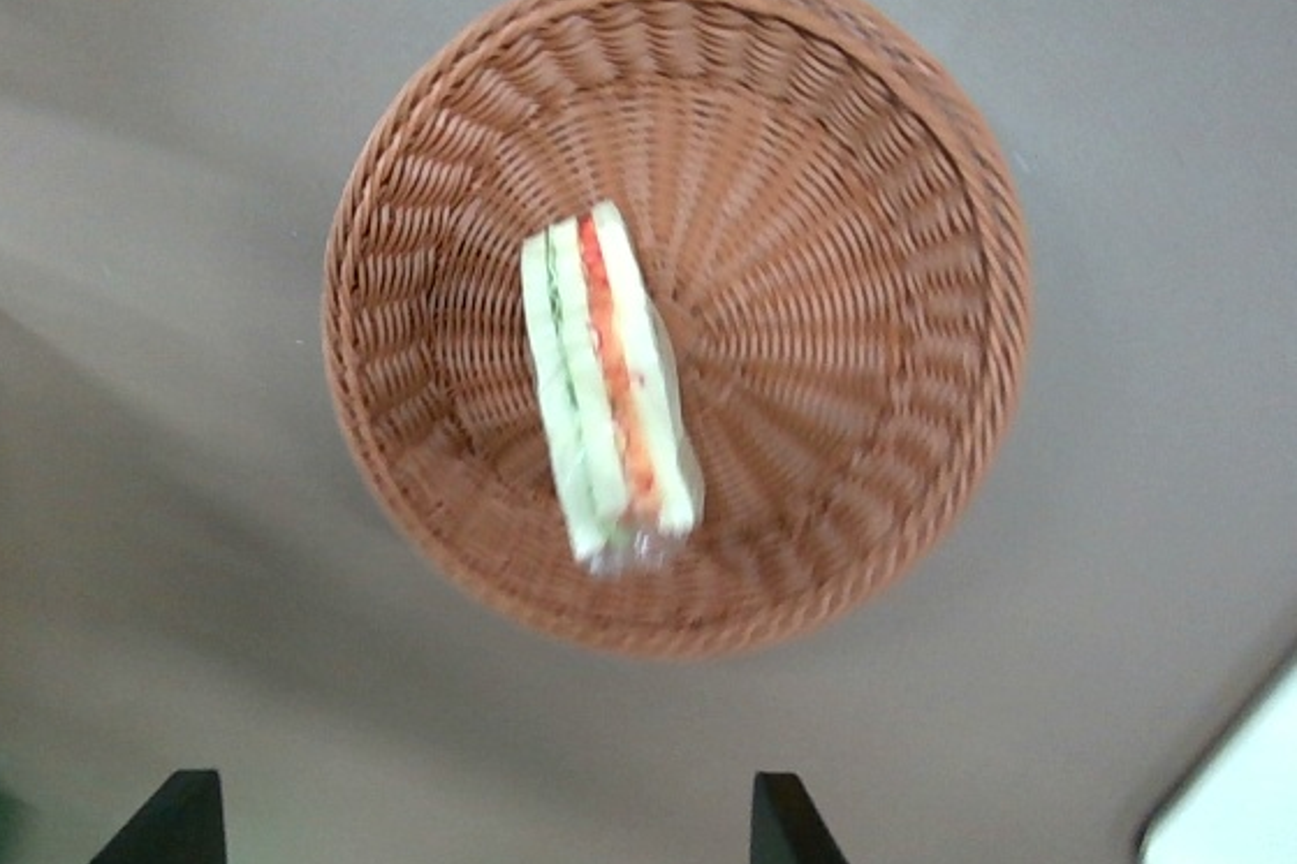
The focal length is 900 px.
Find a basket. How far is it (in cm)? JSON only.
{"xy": [834, 232], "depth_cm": 38.9}
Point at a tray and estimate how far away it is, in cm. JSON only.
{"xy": [1230, 853], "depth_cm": 48.7}
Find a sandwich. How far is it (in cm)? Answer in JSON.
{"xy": [612, 390], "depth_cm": 35.0}
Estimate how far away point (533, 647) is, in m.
0.498
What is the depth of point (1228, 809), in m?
0.477
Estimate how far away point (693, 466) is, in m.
0.361
